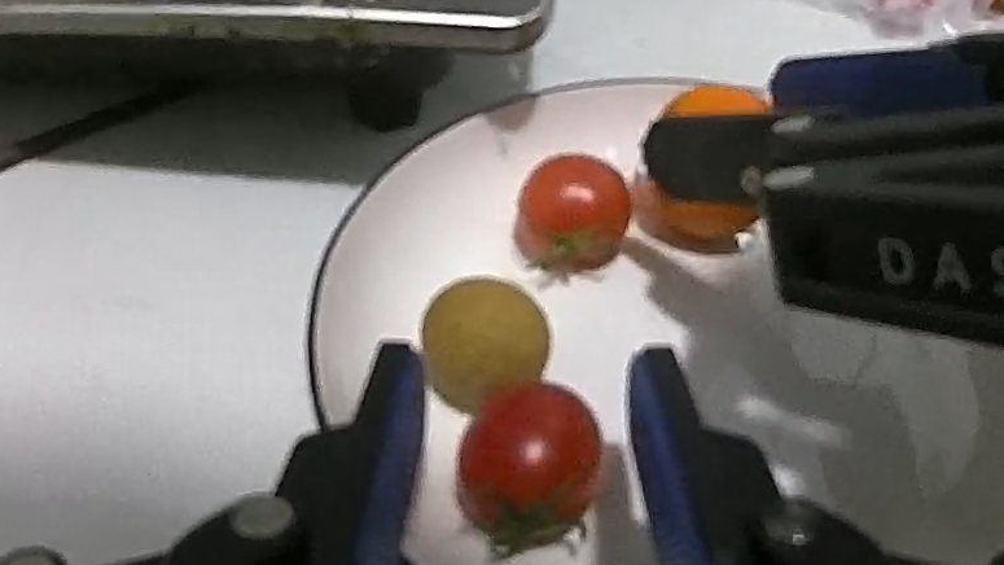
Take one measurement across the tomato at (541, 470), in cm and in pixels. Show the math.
Real size ≈ 2.4 cm
Edge pixels: (457, 467), (598, 473)
Size in the image = √((598 - 457)² + (473 - 467)²) = 141 px
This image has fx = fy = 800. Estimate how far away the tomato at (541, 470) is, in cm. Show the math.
Distance from the camera = focal length × real size / size in the image = 800 × 2.4 / 141 = 13.6 cm
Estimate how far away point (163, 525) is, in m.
0.135
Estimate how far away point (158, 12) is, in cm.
18.4
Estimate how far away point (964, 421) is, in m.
0.157
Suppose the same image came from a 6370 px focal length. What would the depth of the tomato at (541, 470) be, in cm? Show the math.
Distance from the camera = focal length × real size / size in the image = 6370 × 2.4 / 141 = 108.4 cm
